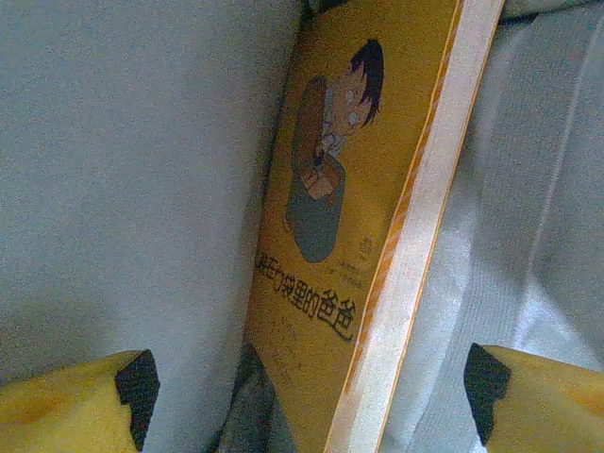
Which object lies further away from the lens, the point at <509, 367> or the point at <463, 408>?
The point at <463, 408>.

Estimate how far from the lens the point at <55, 394> is.
69 millimeters.

Along the viewing direction, how far away is the point at <490, 388>?
81 millimeters.

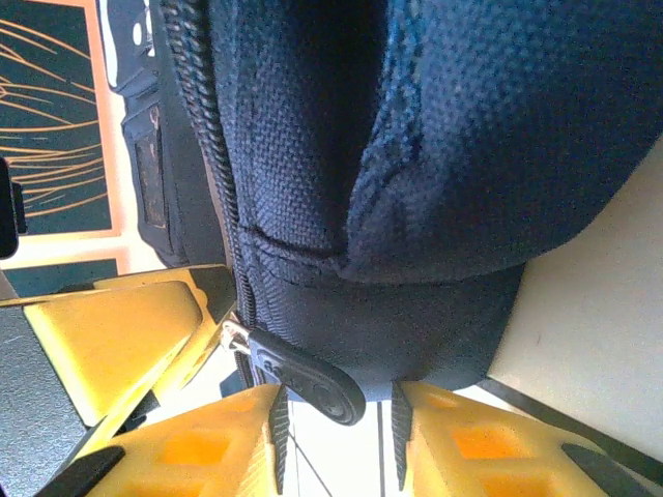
Which object lies further away from the lens, the point at <556, 287> or the point at <47, 285>?
The point at <47, 285>.

Estimate how far from the lens the point at <88, 455> is.
62 millimeters.

Along the viewing direction, how far away is the point at <415, 418>?
71 millimeters.

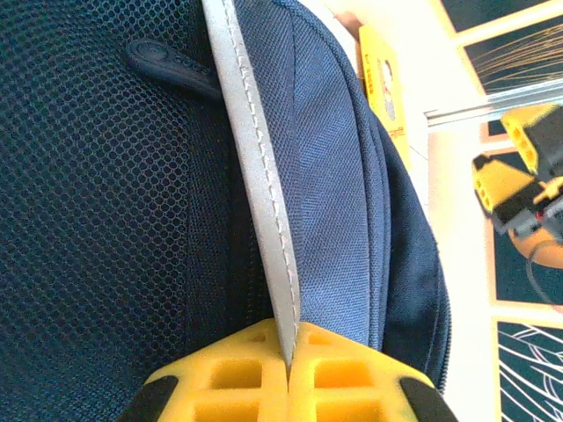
Which object lies further away from the lens, the point at <142, 162> or the point at <526, 67>?
The point at <526, 67>.

Estimate how far from the lens the point at <125, 277> is.
98 millimeters.

Along the viewing direction, how far away is the point at <481, 334>?
707 millimeters.

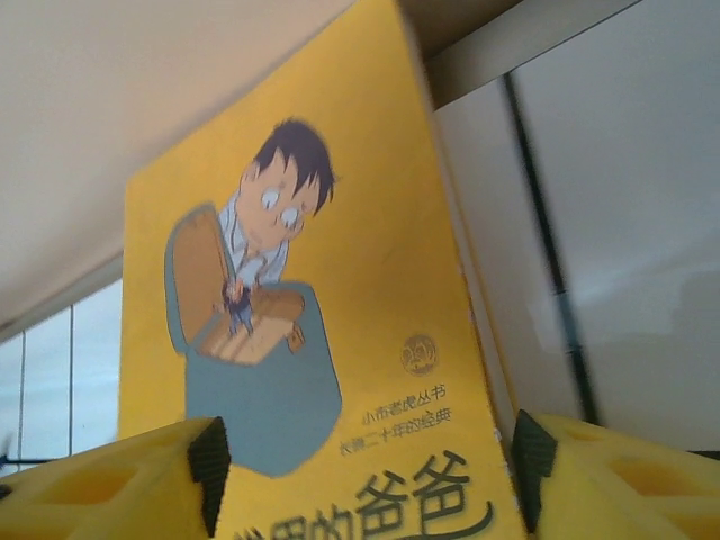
Which object lies further away from the lens, the point at <585, 235> or the point at <344, 153>?
The point at <344, 153>.

Estimate how far from the lens the point at <459, 209> is.
122 millimeters.

Along the viewing direction, how far away is the point at <675, 321>?
90 millimeters.

